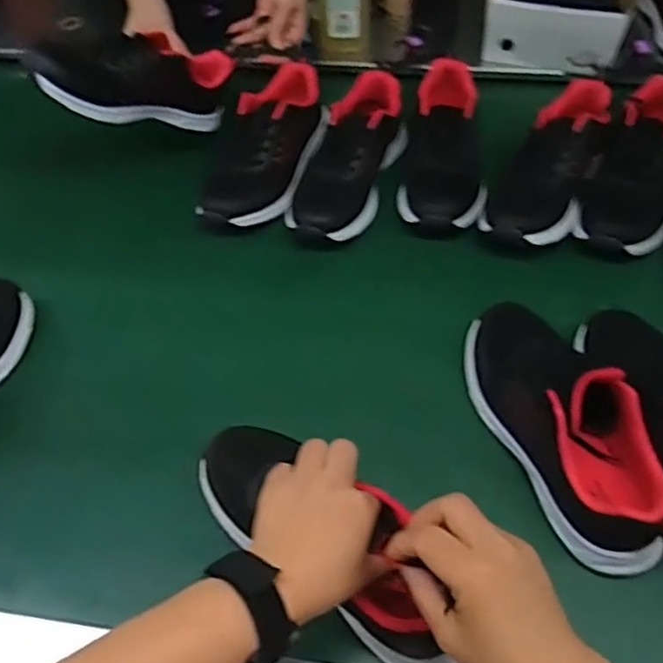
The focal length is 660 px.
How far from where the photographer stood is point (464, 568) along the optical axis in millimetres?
368

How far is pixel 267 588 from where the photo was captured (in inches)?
14.36

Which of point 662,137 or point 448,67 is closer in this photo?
point 662,137

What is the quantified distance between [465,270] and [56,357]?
0.450 m

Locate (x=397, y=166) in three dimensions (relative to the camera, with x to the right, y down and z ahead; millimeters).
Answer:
(81, -203, 815)

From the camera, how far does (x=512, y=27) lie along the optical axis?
896mm

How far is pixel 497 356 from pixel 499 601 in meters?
0.293

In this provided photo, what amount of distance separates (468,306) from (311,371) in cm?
17.1

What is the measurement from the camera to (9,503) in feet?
1.988

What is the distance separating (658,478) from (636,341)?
0.145 m

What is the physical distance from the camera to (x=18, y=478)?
621mm

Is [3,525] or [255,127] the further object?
[255,127]

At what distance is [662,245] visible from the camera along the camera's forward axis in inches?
28.49

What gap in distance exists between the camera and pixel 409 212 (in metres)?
0.756

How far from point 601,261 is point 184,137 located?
532 millimetres

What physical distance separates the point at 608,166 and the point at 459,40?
37.9cm

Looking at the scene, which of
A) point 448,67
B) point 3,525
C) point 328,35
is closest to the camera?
point 3,525

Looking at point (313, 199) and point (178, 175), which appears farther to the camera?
point (178, 175)

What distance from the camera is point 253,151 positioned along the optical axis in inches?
30.66

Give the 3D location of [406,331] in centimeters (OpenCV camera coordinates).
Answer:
(7.5, 0.0, 65.6)

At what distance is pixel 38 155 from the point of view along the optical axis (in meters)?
0.949

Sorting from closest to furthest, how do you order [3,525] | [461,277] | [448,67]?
[3,525] → [461,277] → [448,67]

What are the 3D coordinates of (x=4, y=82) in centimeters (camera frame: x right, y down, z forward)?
(-50.0, -38.1, 101.4)
